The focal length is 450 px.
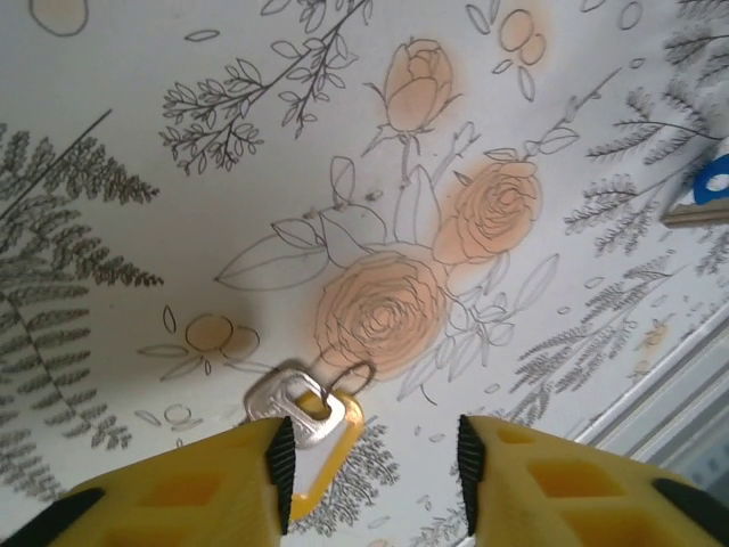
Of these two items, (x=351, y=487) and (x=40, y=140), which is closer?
(x=40, y=140)

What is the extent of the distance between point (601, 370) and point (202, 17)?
6.61 inches

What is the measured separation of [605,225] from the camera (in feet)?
0.44

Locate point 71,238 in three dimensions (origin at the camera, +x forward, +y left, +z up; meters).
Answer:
(0.085, 0.058, 0.007)

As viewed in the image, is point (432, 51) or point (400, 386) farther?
point (400, 386)

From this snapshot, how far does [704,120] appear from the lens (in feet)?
0.42

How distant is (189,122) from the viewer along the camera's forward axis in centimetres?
8.4

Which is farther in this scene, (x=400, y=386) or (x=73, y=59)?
(x=400, y=386)

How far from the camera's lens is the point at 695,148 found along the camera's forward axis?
0.13m

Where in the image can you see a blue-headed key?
[715,179]

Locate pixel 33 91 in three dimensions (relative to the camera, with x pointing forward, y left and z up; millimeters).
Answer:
(74, 56, 31)

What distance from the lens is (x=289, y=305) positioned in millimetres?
108

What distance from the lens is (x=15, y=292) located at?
8.6 cm

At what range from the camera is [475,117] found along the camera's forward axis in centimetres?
10.3

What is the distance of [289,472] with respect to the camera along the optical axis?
9.4cm

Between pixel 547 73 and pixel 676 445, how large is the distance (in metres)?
0.20

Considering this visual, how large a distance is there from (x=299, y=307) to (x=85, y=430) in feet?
0.19

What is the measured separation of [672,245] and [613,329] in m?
0.03
